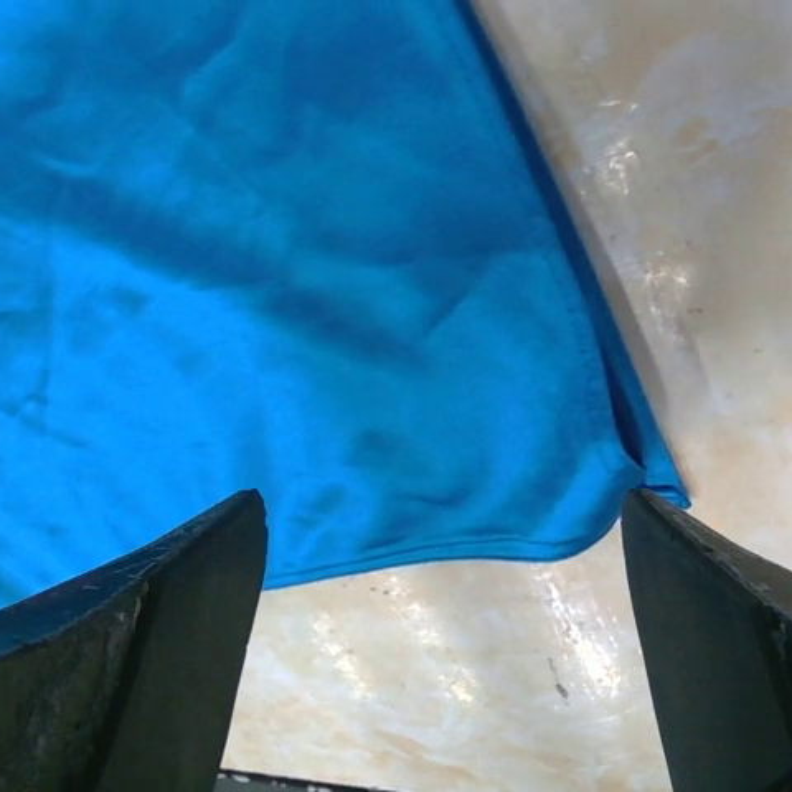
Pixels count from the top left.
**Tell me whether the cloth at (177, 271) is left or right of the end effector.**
left

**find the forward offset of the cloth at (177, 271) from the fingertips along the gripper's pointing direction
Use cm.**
roughly 9.1 cm

